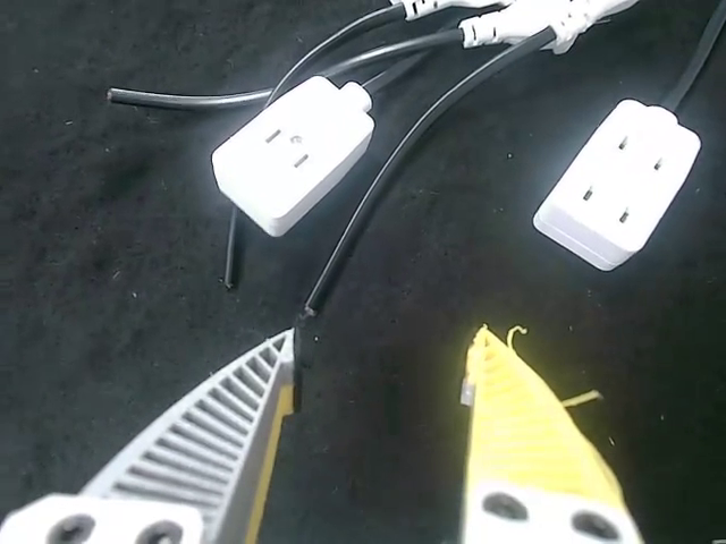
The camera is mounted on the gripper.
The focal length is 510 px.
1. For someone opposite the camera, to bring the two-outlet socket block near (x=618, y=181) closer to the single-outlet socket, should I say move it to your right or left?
right
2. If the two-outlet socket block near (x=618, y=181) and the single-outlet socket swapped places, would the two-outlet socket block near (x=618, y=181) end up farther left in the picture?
yes
